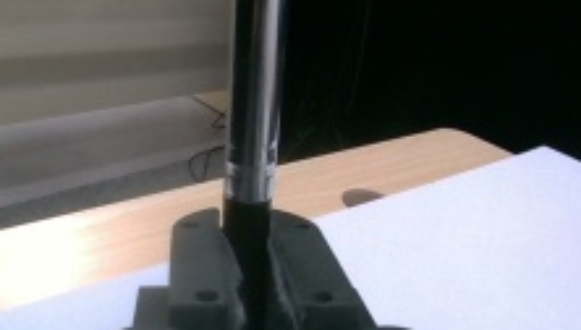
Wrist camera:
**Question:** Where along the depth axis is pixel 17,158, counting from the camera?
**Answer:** 1.685 meters

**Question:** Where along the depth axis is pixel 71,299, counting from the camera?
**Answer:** 0.281 meters

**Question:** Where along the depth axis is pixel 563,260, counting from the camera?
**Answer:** 0.445 meters

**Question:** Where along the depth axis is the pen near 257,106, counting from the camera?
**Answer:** 0.088 meters

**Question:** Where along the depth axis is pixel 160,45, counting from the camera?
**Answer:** 1.701 meters

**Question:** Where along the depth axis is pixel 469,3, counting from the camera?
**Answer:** 1.441 meters

